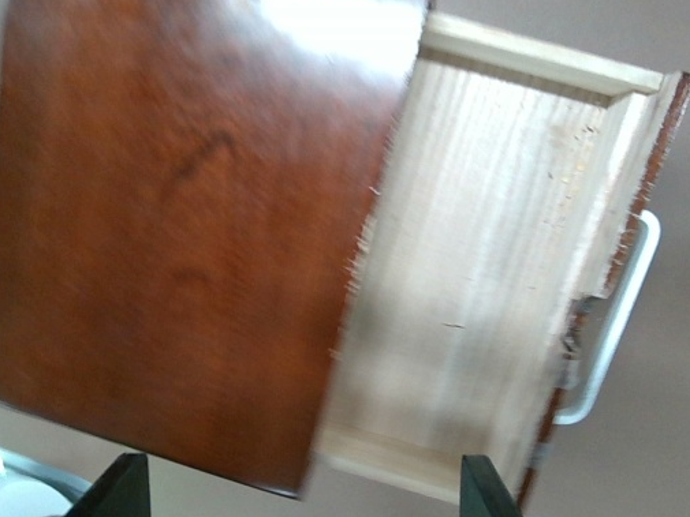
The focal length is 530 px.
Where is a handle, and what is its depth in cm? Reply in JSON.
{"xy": [626, 293], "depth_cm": 36.8}
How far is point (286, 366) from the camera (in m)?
0.347
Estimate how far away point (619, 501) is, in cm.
54.2
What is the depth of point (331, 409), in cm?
44.0
